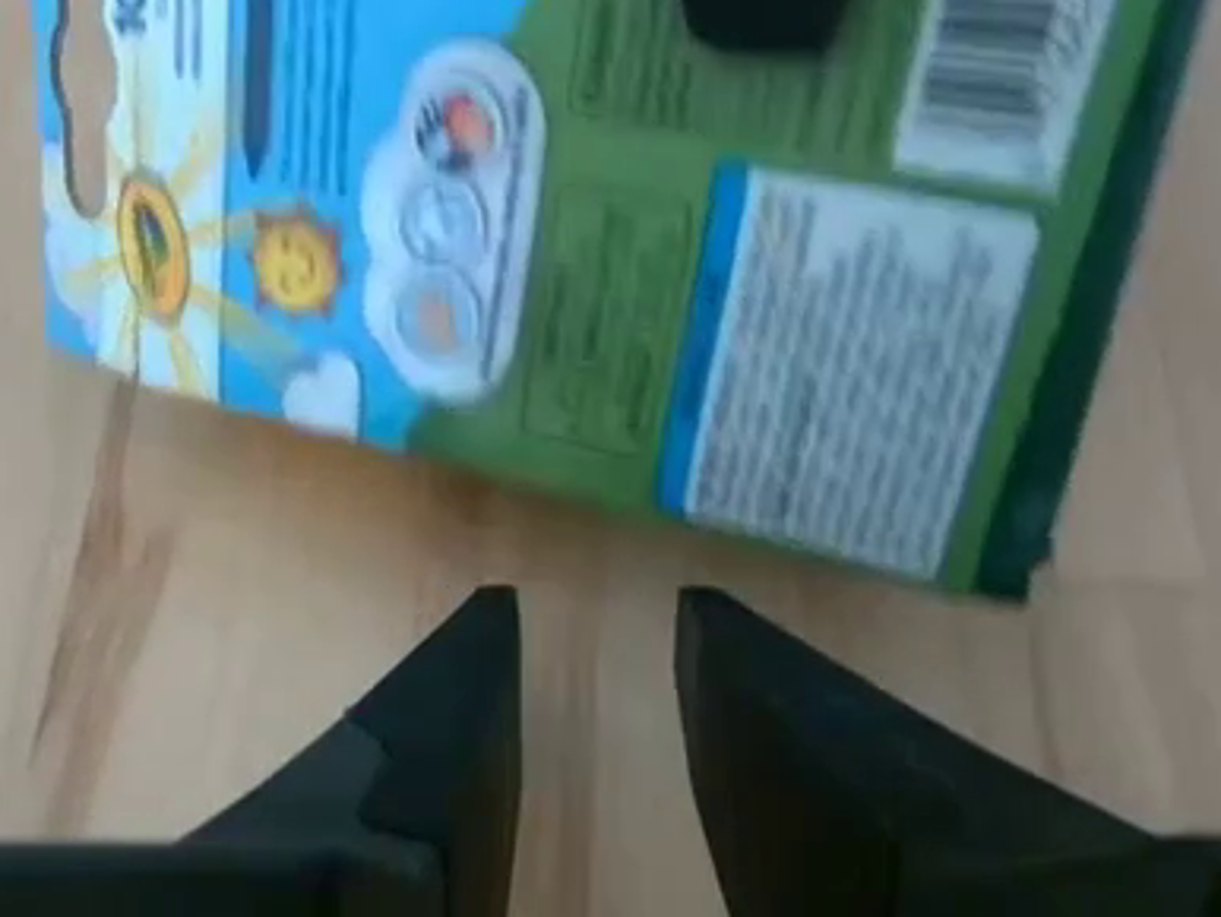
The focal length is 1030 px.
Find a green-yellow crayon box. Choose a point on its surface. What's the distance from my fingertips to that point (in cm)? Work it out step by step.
Where the fingertips would meet: at (602, 637), depth ~ 11.0 cm
Green-yellow crayon box: at (586, 257), depth ~ 9.6 cm
Ahead = object depth - fingertip depth = 9.6 - 11.0 = -1.4 cm
Right of the fingertips ~ -0.3 cm
Down from the fingertips ~ -3.8 cm
Distance = sqrt(ahead**2 + right**2 + down**2) = sqrt((-1.4)**2 + (-0.3)**2 + (-3.8)**2) = 4.1 cm
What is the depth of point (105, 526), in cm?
14.0
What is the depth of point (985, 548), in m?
0.090
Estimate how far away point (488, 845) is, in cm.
7.7
